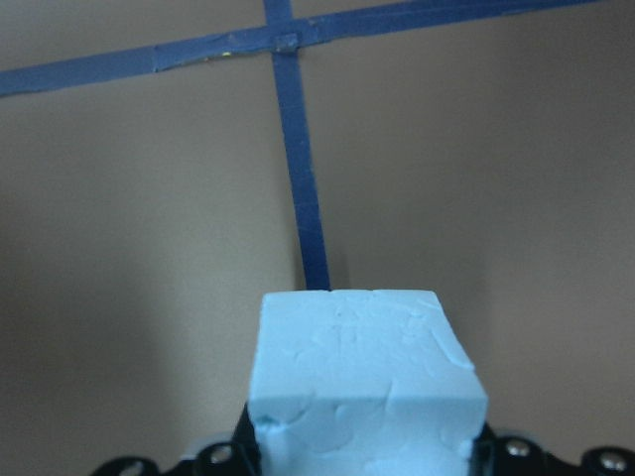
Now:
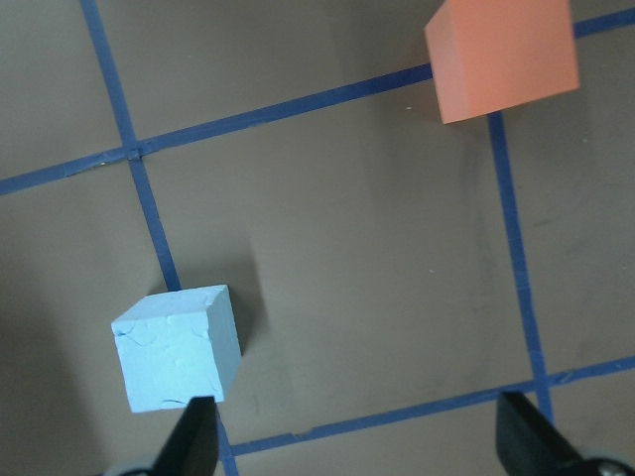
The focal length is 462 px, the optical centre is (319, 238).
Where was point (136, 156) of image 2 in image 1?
[291, 45]
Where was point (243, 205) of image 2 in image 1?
[464, 157]
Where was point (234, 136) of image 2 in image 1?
[473, 29]
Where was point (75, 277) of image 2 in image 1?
[148, 253]
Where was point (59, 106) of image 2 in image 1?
out of view
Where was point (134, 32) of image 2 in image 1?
out of view
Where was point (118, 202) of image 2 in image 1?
[243, 129]
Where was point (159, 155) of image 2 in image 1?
[330, 49]
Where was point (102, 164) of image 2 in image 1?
[225, 54]
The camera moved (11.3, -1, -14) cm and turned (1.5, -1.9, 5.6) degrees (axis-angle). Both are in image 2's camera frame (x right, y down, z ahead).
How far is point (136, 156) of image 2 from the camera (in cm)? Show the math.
In image 1: (291, 45)
Lens distortion: small
Corrected for the turn = (291, 45) rotated by (-1.5, 1.9, -5.6) degrees = (289, 62)
Parallax in x = 289 - 136 = 153 px
Pixels from centre = 289 - 319 = -30 px
Depth = (focal length · move right - pixels from centre · move ahead) / parallax = (462 · 11.3 - (-30) · (-14)) / 153 = (5220.6 - 420) / 153 = 4800.6 / 153 = 31.4 cm
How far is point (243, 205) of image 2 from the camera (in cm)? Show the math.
In image 1: (464, 157)
Lens distortion: small
Corrected for the turn = (464, 157) rotated by (-1.5, 1.9, -5.6) degrees = (472, 154)
Parallax in x = 472 - 243 = 229 px
Pixels from centre = 472 - 319 = 153 px
Depth = (focal length · move right - pixels from centre · move ahead) / parallax = (462 · 11.3 - 153 · (-14)) / 229 = (5220.6 - (-2142)) / 229 = 7362.6 / 229 = 32.2 cm
